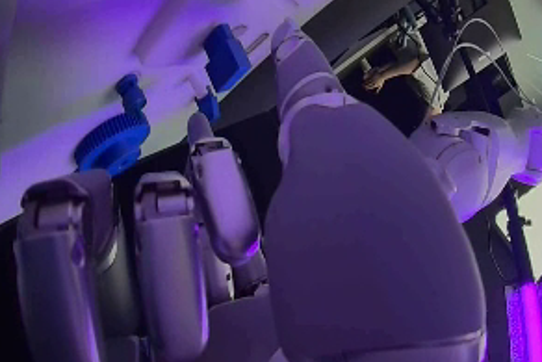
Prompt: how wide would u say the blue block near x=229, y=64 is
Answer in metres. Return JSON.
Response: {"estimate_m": 0.022}

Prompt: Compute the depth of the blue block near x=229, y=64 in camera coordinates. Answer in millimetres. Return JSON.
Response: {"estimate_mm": 128}

